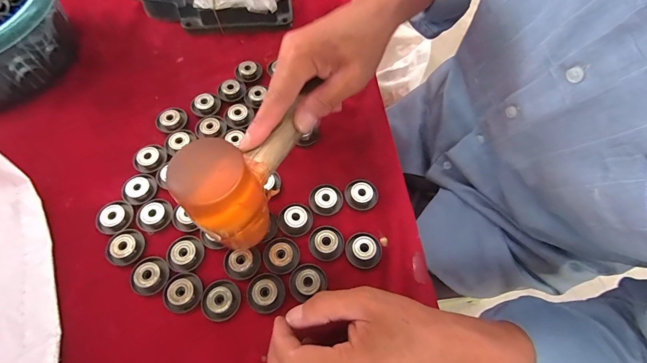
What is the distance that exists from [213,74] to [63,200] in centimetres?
21.2

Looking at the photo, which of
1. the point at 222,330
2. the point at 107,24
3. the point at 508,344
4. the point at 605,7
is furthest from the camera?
the point at 107,24

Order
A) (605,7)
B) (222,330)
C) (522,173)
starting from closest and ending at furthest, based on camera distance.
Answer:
(605,7), (222,330), (522,173)

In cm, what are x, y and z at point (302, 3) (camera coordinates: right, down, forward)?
(-3.0, -25.5, 44.9)

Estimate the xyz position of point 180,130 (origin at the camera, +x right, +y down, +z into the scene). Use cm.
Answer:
(-15.8, -5.6, 34.5)

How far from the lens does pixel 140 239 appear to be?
0.296 m

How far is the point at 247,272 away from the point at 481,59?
32.2 centimetres

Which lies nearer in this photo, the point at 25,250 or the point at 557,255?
the point at 25,250

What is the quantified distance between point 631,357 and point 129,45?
61.2 centimetres

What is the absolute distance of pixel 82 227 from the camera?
0.303 meters

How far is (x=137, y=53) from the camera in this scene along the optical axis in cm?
40.8

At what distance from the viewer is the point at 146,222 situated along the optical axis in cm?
29.7

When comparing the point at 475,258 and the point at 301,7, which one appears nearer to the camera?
the point at 475,258

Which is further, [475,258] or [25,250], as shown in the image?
[475,258]

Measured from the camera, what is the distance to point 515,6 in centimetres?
27.7

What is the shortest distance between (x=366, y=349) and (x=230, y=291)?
0.139 m

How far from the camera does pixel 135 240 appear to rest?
0.961ft

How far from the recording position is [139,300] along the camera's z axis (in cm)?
27.7

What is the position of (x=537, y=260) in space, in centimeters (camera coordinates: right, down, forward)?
(26.1, 9.6, 38.1)

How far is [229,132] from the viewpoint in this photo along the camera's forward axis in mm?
343

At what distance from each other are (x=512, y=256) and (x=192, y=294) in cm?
37.6

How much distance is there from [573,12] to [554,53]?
0.028 m

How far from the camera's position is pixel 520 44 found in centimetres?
28.1
